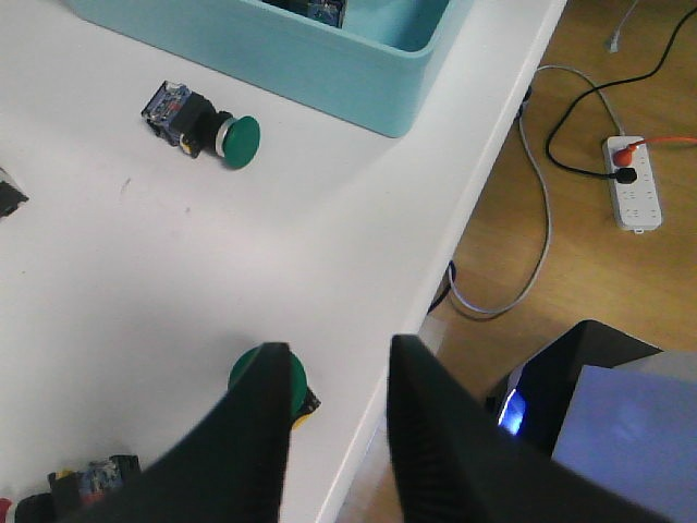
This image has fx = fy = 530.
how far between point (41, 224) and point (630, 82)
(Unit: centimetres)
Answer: Approximately 127.6 centimetres.
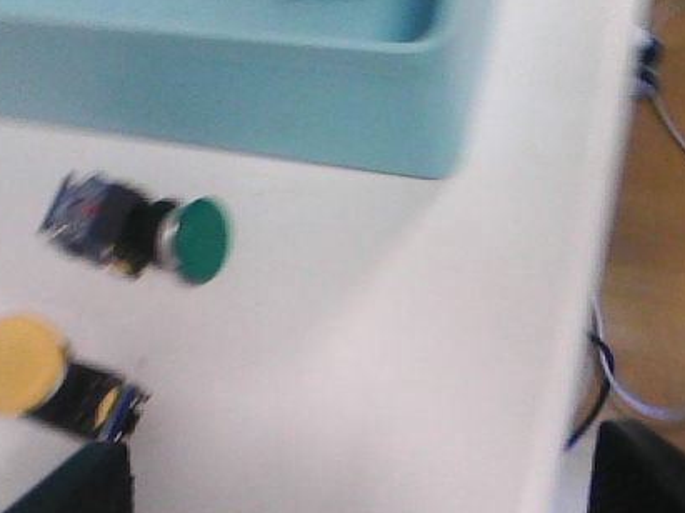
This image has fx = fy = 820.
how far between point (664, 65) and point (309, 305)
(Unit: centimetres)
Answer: Approximately 102.4 centimetres.
